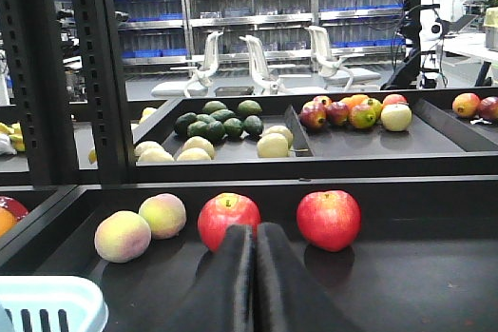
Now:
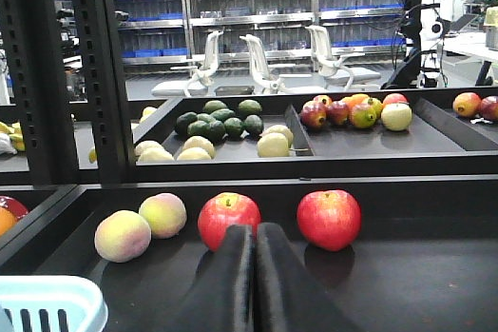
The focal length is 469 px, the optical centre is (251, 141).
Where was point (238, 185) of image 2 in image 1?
[237, 186]
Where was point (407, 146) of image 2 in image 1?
[406, 146]
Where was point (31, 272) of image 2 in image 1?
[32, 272]
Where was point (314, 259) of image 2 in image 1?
[313, 259]
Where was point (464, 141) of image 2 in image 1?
[463, 141]
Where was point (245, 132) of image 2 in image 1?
[245, 133]
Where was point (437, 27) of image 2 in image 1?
[437, 27]
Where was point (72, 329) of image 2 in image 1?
[73, 329]
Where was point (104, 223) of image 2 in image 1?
[104, 223]
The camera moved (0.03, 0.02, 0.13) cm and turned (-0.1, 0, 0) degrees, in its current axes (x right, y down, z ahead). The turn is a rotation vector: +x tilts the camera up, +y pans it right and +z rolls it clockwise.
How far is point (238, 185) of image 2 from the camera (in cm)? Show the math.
Same point in image 1: (237, 186)
Lens distortion: small
Corrected for the turn = (237, 186) rotated by (0.1, 0, 0) degrees = (237, 185)
Parallax in x = 237 - 238 = -1 px, too small to triangulate
Estimated depth ≈ 83.1 cm
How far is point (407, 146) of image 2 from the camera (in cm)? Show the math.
Same point in image 1: (406, 146)
Lens distortion: small
Corrected for the turn = (406, 146) rotated by (0.1, 0, 0) degrees = (406, 145)
Parallax in x = 406 - 407 = -1 px, too small to triangulate
Estimated depth ≈ 121.8 cm
